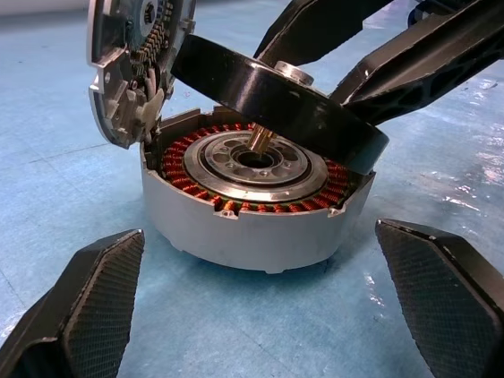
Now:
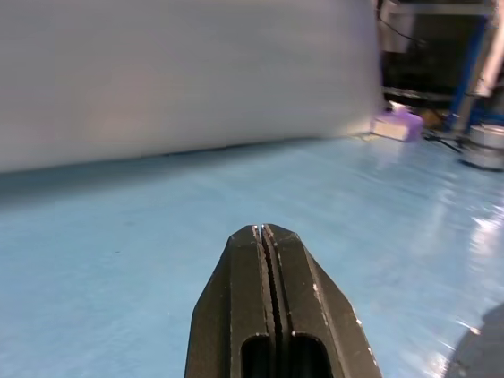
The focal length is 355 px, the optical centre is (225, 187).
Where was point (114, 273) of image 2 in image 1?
[10, 66]
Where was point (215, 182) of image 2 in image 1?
hidden
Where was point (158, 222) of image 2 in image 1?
[76, 41]
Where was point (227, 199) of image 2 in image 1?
hidden
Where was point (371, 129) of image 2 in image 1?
out of view
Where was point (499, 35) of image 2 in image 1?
out of view
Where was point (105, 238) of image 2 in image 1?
[16, 49]
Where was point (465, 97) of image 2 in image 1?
out of view
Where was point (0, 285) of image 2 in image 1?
out of view
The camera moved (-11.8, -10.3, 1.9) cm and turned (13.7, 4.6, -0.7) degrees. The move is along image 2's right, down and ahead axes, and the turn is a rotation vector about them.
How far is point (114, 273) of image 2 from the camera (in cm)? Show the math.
Match in image 1: (10, 66)
Lens distortion: small
With the camera's turn undone = (10, 66) rotated by (-13.7, -4.6, 0.7) degrees = (-17, 149)
Parallax in x = -17 − 114 = -131 px
Pixels from centre = -17 − 225 = -242 px
Depth = (focal length × move right − pixels from centre × move ahead) ÷ parallax = (355 × (-11.8) − (-242) × 1.9) ÷ (-131) = (-4189 − (-459.8)) ÷ (-131) = -3729.2 ÷ (-131) = 28.5 cm
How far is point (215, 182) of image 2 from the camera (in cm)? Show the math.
Match in image 1: hidden, so can't triangulate
Depth ≈ 47.9 cm
